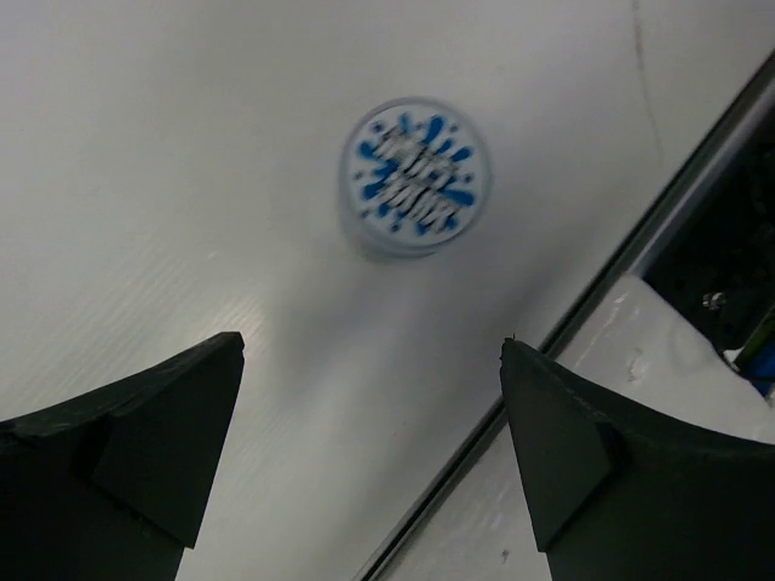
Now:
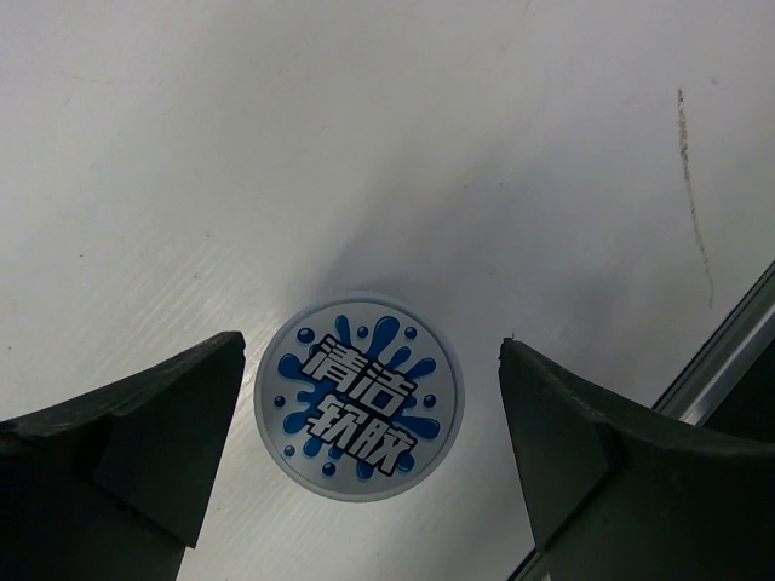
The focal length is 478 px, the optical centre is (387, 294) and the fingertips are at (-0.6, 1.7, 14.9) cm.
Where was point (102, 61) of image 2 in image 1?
out of view
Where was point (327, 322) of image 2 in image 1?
[393, 118]
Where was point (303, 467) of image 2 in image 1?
[374, 225]
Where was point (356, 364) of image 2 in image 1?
[415, 149]
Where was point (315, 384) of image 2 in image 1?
[383, 163]
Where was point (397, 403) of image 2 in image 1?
[445, 179]
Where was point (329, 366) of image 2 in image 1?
[395, 150]
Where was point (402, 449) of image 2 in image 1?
[449, 213]
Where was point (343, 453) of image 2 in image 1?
[404, 215]
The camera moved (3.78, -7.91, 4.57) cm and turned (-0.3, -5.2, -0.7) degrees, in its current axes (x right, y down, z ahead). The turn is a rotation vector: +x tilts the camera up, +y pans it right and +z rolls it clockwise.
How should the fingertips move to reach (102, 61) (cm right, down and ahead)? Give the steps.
In image 1: out of view, so can't triangulate
Estimated depth ≈ 20.6 cm
Right of the camera ≈ -12.5 cm
Down from the camera ≈ -10.2 cm
From the fingertips = (right, down, depth) - fingertips = (-12.5, -10.2, 20.6) - (-0.6, 1.7, 14.9) = (-11.9, -11.9, 5.7) cm
Between the fingers? no
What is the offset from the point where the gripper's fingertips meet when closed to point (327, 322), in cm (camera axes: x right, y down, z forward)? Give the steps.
In image 1: (393, 118)
Lens distortion: small
Corrected for the turn = (393, 118) rotated by (0.3, 5.2, 0.7) degrees = (439, 115)
Parallax in y = 115 - 322 = -207 px
Pixels from centre = 115 - 294 = -179 px
Depth = (focal length × move down - pixels from centre × move ahead) / parallax = (478 × (-7.91) - (-179) × 4.57) / (-207) = (-3780.98 - (-818.03)) / (-207) = -2962.95 / (-207) = 14.3 cm
Right of the camera = (x - centre x) × depth / focal length = (327 - 387) × 14.3 / 478 = -1.8 cm
Down from the camera = (y - centre y) × depth / focal length = (322 - 294) × 14.3 / 478 = 0.8 cm
From the fingertips = (right, down, depth) - fingertips = (-1.8, 0.8, 14.3) - (-0.6, 1.7, 14.9) = (-1.2, -0.9, -0.6) cm
Between the fingers? maybe
